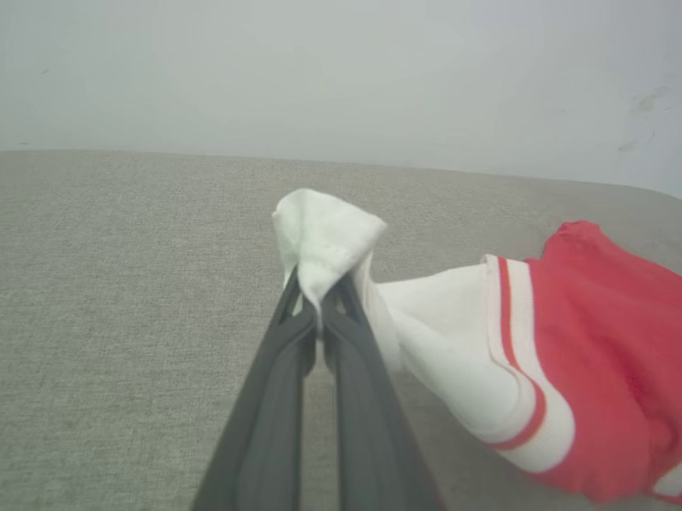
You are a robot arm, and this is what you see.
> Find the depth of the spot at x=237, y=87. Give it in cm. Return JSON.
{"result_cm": 51.2}
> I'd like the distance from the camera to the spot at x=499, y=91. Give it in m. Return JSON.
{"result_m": 0.588}
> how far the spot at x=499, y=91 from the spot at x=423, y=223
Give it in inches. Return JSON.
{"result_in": 16.2}
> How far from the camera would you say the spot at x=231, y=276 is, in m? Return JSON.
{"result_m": 0.238}
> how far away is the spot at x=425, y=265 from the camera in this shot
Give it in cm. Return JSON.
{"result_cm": 27.8}
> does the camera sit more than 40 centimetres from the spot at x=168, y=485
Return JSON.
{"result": false}
